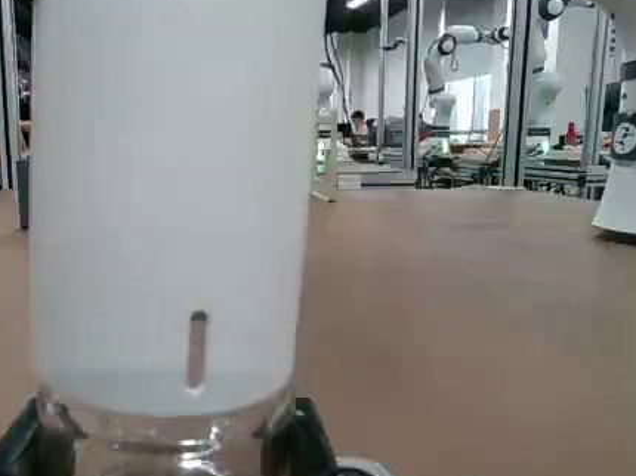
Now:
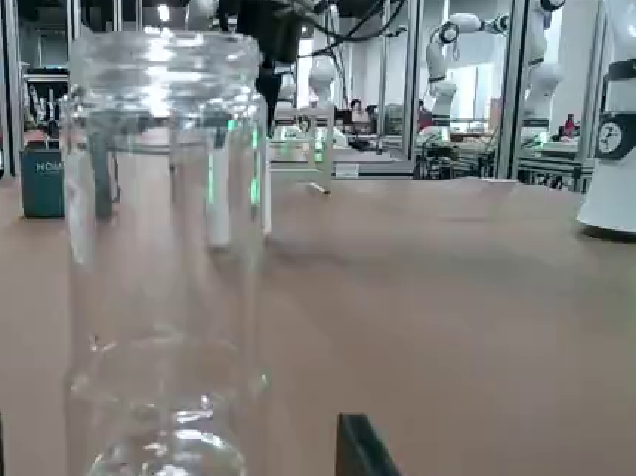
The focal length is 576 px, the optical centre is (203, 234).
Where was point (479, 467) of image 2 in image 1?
out of view
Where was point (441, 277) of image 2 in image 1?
[458, 283]
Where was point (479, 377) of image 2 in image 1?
[514, 388]
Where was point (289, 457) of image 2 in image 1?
out of view
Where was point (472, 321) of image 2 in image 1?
[497, 328]
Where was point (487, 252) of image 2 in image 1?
[503, 257]
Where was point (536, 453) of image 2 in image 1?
[591, 473]
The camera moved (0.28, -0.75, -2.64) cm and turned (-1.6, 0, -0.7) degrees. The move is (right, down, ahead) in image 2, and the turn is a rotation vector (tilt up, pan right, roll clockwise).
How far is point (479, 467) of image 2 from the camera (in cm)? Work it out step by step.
In image 1: out of view, so can't triangulate
Depth ~ 23.5 cm
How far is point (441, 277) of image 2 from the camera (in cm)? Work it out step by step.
In image 1: (458, 283)
Lens distortion: small
Without the rotation = (458, 283) rotated by (1.6, 0, 0.7) degrees = (457, 270)
Shift in x = 457 - 441 = 16 px
Pixels from centre = 457 - 203 = 254 px
Depth = (focal length * move right - pixels from centre * move ahead) / shift = (576 * 0.28 - 254 * (-2.64)) / 16 = (161.28 - (-670.56)) / 16 = 831.84 / 16 = 52.0 cm
